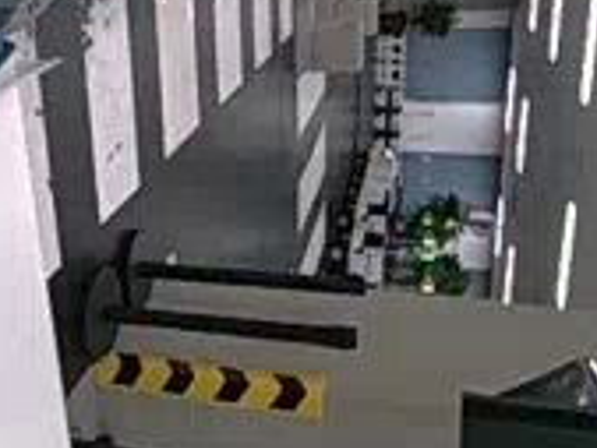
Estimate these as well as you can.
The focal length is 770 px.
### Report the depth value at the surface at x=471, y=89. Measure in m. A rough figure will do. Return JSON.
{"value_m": 14.7}

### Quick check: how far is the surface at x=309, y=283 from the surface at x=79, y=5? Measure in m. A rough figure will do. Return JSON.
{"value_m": 1.3}

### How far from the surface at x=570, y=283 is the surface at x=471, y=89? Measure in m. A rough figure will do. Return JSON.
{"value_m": 6.7}

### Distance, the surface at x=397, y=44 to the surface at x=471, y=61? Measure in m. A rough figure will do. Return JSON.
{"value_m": 1.3}

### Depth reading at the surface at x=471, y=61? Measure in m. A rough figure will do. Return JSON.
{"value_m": 14.6}

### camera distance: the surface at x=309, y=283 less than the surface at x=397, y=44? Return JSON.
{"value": true}

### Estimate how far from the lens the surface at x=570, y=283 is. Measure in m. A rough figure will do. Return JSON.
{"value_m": 8.8}

